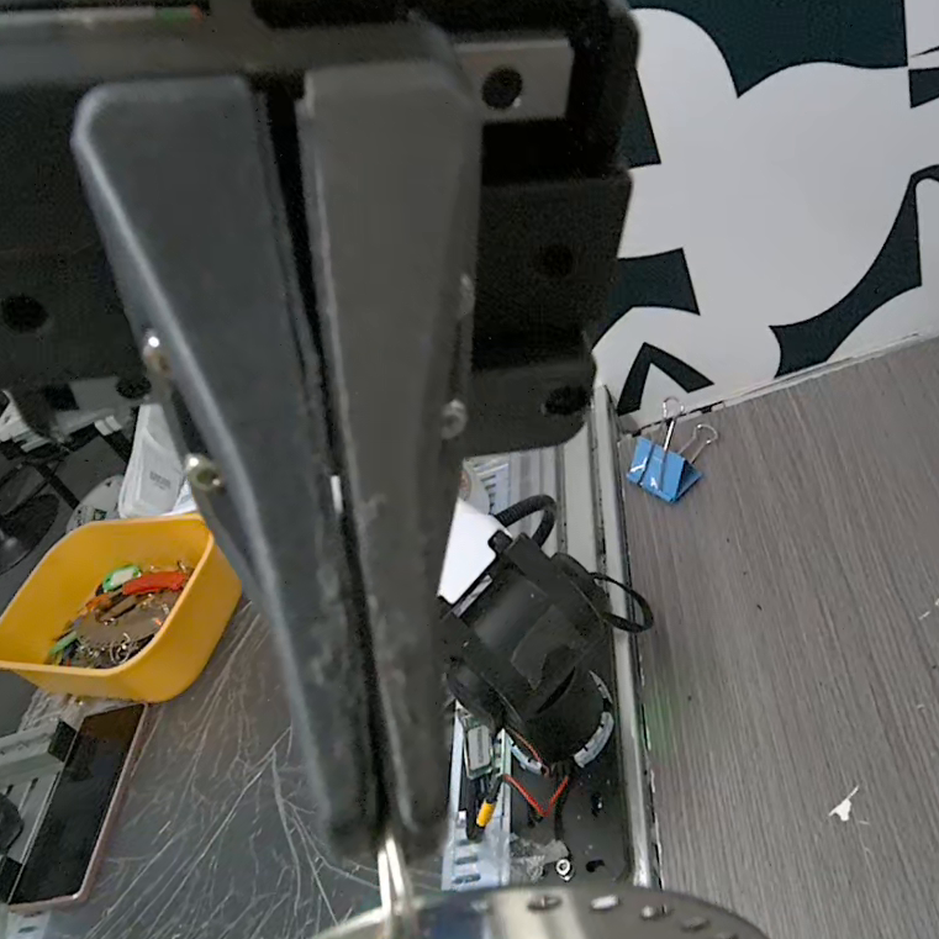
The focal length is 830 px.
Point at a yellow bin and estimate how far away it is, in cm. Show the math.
Position in the image: (153, 676)
Edges: (75, 695), (164, 517)
Size in the image = √((164 − 75)² + (695 − 517)²) = 199 px
True size ≈ 17.1 cm
Depth = focal length × true size ÷ size in the image = 830 × 17.1 ÷ 199 = 71.3 cm
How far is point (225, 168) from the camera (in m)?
0.091
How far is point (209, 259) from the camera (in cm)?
8.8
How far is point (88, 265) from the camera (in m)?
0.118
